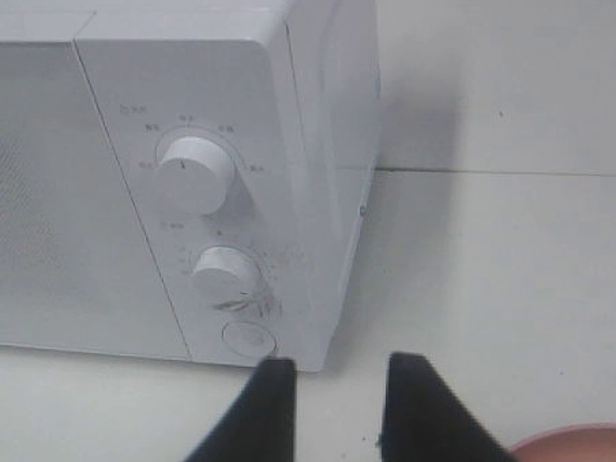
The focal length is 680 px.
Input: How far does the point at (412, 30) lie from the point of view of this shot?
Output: 0.843 meters
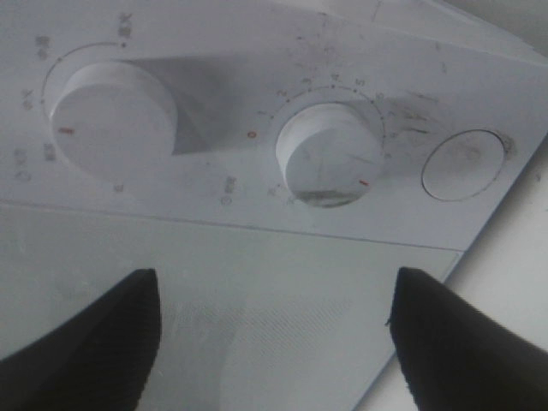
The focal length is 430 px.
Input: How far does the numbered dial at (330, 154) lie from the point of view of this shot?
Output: 0.148 meters
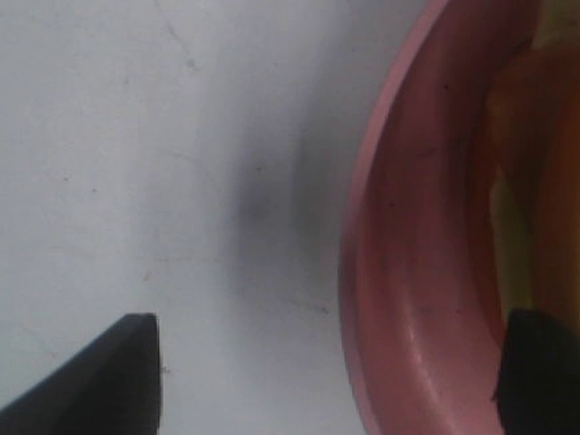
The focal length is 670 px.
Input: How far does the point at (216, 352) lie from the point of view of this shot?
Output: 0.182 meters
